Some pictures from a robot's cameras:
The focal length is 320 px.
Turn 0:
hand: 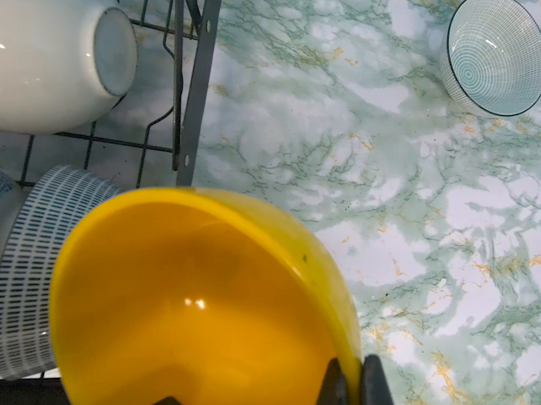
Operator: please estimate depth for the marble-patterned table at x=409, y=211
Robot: 31.1 centimetres
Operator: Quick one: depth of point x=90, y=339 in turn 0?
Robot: 14.1 centimetres
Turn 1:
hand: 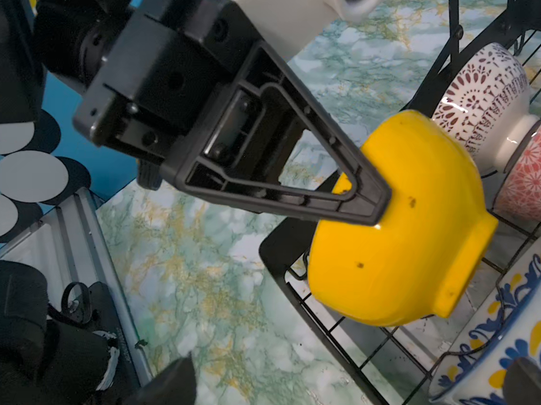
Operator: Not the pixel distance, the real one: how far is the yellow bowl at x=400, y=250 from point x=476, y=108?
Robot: 15.4 centimetres
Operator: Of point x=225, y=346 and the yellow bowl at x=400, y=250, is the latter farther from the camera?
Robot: no
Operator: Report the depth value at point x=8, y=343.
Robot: 26.7 centimetres
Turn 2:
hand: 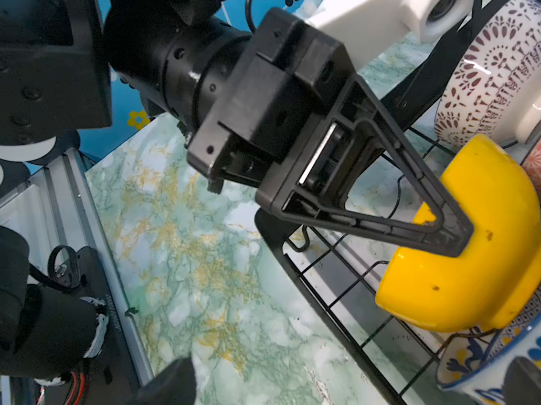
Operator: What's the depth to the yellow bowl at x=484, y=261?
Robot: 12.2 centimetres
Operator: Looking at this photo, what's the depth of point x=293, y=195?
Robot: 14.0 centimetres
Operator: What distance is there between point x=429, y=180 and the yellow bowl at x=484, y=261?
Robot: 4.1 centimetres
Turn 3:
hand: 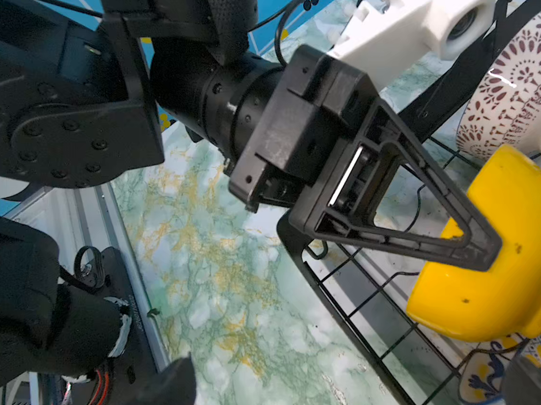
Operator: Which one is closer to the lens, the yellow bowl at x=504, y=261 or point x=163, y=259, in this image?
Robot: the yellow bowl at x=504, y=261
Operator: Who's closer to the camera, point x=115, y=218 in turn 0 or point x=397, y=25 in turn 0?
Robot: point x=115, y=218 in turn 0
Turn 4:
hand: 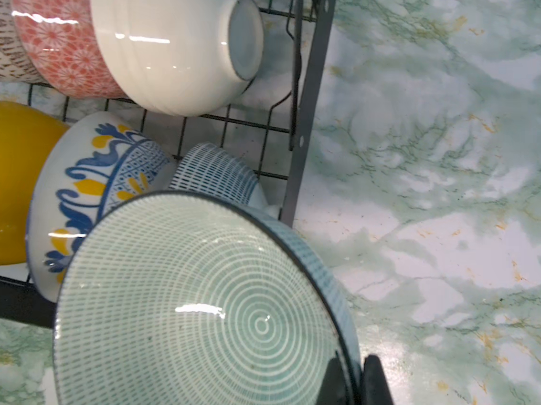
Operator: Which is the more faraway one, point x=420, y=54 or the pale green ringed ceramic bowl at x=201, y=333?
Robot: point x=420, y=54
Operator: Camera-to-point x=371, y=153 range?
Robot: 27.1 centimetres
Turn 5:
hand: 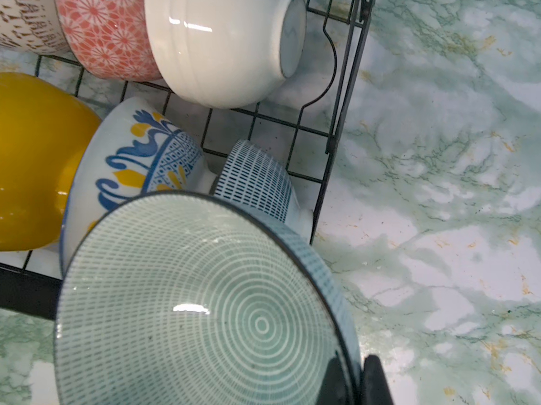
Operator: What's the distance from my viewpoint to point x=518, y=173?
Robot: 25.0 centimetres
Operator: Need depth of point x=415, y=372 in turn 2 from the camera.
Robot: 20.7 centimetres
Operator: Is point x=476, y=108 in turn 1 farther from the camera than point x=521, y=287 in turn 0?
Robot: no
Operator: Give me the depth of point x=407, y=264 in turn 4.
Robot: 26.2 centimetres
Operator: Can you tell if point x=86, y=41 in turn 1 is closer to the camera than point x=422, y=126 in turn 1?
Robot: no
